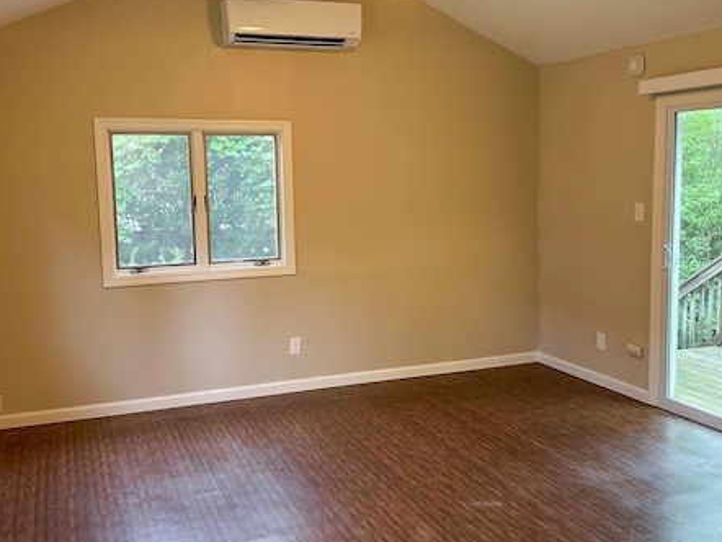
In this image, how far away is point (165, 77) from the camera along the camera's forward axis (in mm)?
4300

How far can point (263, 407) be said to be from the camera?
460 cm

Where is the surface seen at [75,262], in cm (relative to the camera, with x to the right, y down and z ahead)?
(-184, -6, 427)

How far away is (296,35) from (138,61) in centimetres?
104

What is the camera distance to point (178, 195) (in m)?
4.49

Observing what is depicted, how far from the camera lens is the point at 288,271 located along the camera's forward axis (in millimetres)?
4771

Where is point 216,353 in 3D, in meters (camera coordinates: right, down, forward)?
(-1.02, 0.58, 4.67)

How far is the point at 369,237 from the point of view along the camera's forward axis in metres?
4.99

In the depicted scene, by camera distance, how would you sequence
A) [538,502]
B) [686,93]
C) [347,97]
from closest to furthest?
1. [538,502]
2. [686,93]
3. [347,97]

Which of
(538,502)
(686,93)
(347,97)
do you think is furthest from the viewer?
(347,97)

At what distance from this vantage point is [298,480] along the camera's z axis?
351cm

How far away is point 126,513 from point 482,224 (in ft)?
11.0

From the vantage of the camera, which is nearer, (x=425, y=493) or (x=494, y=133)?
(x=425, y=493)

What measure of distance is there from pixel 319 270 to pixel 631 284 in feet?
7.22

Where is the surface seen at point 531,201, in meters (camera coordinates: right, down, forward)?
(1.41, -0.58, 5.45)

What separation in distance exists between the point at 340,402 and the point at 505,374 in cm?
143

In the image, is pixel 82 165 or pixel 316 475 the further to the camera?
pixel 82 165

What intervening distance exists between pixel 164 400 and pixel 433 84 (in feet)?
9.96

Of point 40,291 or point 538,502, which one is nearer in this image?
point 538,502

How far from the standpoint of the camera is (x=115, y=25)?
4.15m

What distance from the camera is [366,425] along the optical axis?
4.25 m

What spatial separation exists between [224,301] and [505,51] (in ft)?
9.58

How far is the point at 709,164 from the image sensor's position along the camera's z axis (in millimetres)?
4036
